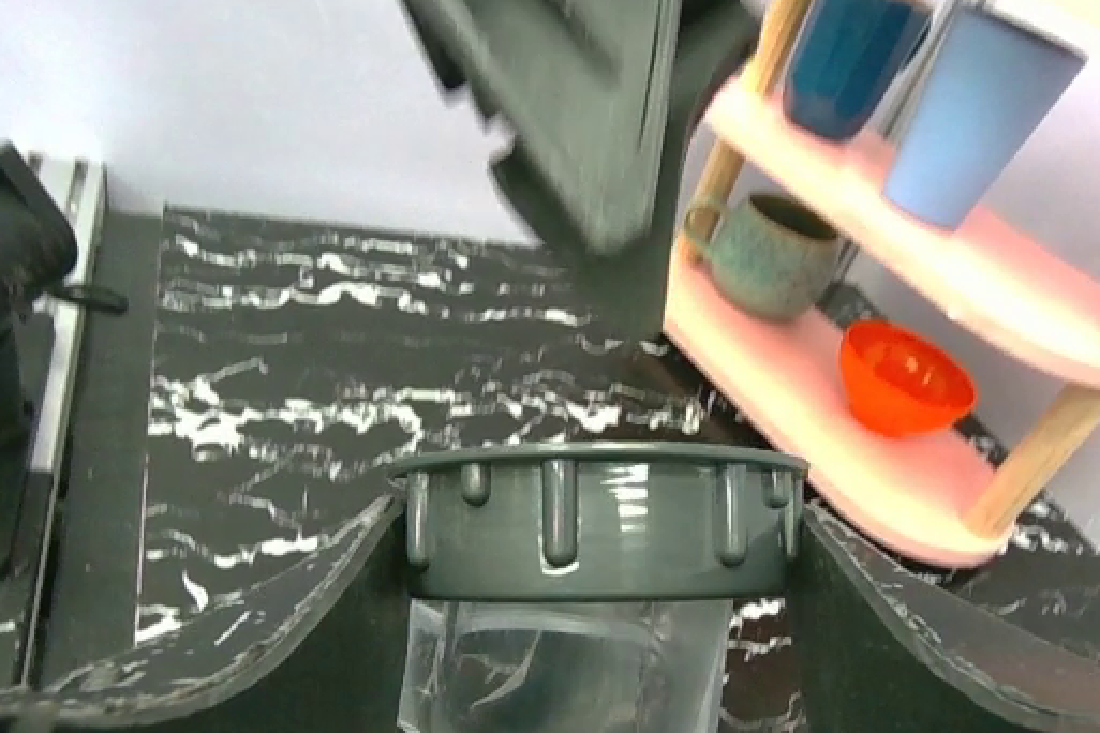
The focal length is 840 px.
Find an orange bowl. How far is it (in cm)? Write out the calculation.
Pixel: (905, 389)
Edges: (838, 354), (961, 416)
Span in pixels = sqrt((961 - 838)^2 + (416 - 354)^2) = 138 px
Physical span: about 9.9 cm
Distance = focal length * physical span / span in pixels = 840 * 9.9 / 138 = 60.3 cm
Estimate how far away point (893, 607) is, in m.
0.097
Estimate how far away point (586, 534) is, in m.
0.104
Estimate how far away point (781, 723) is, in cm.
45.9
